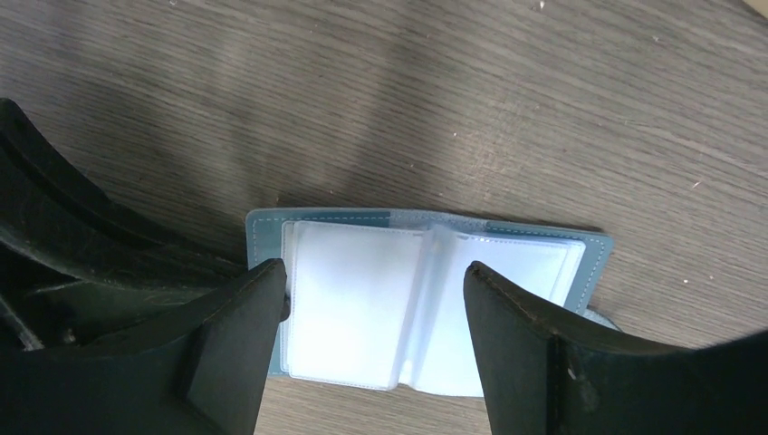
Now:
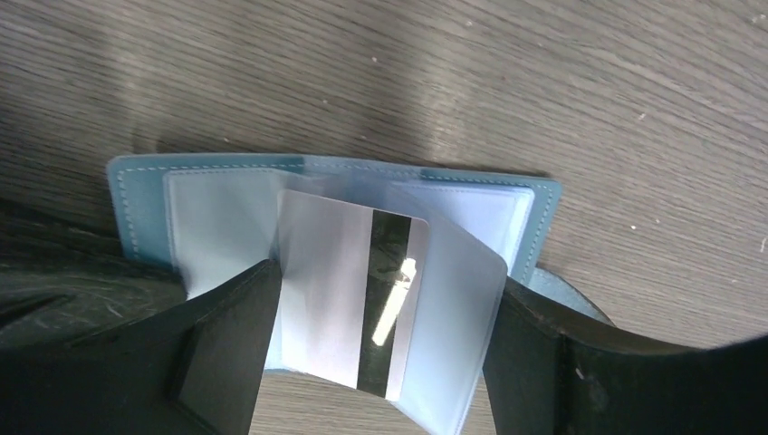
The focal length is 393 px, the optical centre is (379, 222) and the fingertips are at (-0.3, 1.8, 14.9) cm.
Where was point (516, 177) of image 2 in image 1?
[572, 231]
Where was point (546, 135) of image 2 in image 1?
[602, 197]
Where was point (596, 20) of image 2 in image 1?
[652, 104]
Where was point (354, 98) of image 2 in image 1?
[436, 163]
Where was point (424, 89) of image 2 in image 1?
[494, 157]
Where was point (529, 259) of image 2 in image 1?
[580, 302]
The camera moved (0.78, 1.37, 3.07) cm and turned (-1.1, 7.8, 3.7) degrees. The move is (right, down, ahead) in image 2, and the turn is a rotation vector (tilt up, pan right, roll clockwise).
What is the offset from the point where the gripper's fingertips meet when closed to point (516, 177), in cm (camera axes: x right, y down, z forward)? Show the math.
Match in image 1: (572, 231)
Lens distortion: small
With the camera's turn undone = (572, 231) rotated by (1.1, -7.8, -3.7) degrees = (509, 213)
Disparity in y = 213 - 177 = 36 px
Pixels from centre = 213 - 222 = -9 px
Depth = (focal length × move down - pixels from centre × move ahead) / disparity = (393 × 1.37 - (-9) × 3.07) / 36 = (538.41 - (-27.63)) / 36 = 566.04 / 36 = 15.7 cm
Right of the camera = (x - centre x) × depth / focal length = (516 - 379) × 15.7 / 393 = 5.5 cm
Down from the camera = (y - centre y) × depth / focal length = (177 - 222) × 15.7 / 393 = -1.8 cm
Offset = (right, down, depth) - fingertips = (5.5, -1.8, 15.7) - (-0.3, 1.8, 14.9) = (5.8, -3.6, 0.8) cm
If I closed now, would that point be between the fingertips? no
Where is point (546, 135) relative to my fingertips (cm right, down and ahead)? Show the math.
Match in image 1: (602, 197)
Lens distortion: small
With the camera's turn undone = (602, 197) rotated by (1.1, -7.8, -3.7) degrees = (534, 179)
Disparity in y = 179 - 135 = 44 px
Pixels from centre = 179 - 222 = -43 px
Depth = (focal length × move down - pixels from centre × move ahead) / disparity = (393 × 1.37 - (-43) × 3.07) / 44 = (538.41 - (-132.01)) / 44 = 670.42 / 44 = 15.2 cm
Right of the camera = (x - centre x) × depth / focal length = (546 - 379) × 15.2 / 393 = 6.5 cm
Down from the camera = (y - centre y) × depth / focal length = (135 - 222) × 15.2 / 393 = -3.4 cm
Offset = (right, down, depth) - fingertips = (6.5, -3.4, 15.2) - (-0.3, 1.8, 14.9) = (6.8, -5.2, 0.3) cm
If I closed now, would that point be between the fingertips? no
